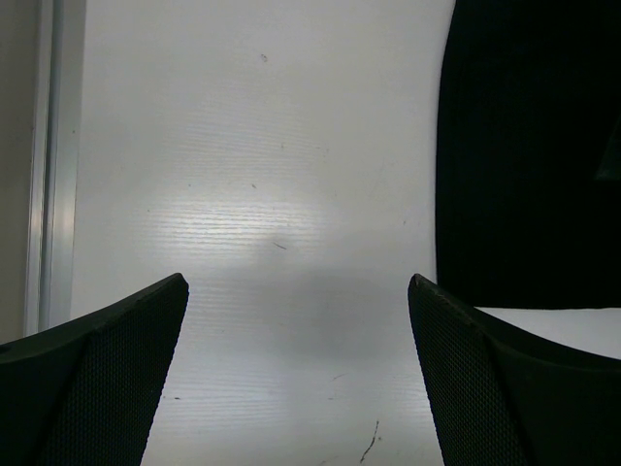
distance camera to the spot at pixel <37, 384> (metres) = 0.07
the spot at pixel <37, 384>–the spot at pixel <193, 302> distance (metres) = 0.27
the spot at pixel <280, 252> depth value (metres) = 0.34
